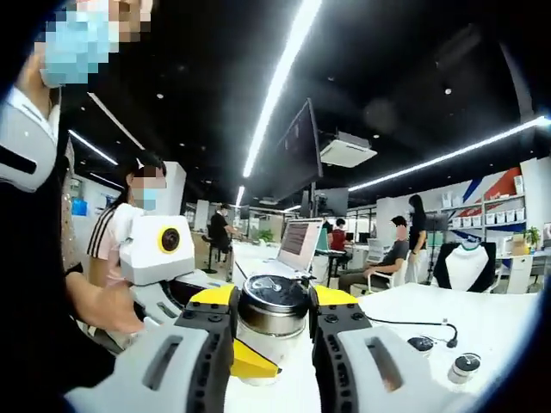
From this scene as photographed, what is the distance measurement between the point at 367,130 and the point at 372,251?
2406 mm

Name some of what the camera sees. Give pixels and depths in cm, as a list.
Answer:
- laptop [298,244]: 85.9 cm
- lid [272,305]: 9.3 cm

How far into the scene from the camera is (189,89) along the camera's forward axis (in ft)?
7.01

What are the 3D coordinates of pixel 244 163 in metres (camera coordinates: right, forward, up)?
(-0.756, 4.663, 1.135)

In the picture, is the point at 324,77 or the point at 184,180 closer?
the point at 324,77

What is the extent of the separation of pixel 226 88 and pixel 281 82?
1.02m

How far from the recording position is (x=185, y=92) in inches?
86.42

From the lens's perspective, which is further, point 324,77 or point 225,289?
point 324,77

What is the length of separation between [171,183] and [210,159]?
4.159ft

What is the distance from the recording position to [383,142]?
296.8 centimetres

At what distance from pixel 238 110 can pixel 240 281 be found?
8.533 ft

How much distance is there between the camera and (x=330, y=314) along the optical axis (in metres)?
0.07

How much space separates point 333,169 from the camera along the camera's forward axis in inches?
176.24

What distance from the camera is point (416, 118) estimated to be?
2034mm

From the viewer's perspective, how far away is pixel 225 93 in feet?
7.54

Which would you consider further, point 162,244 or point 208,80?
point 208,80

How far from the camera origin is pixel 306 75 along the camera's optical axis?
190.0 centimetres

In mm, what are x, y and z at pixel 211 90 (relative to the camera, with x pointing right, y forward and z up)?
(-928, 2230, 1745)
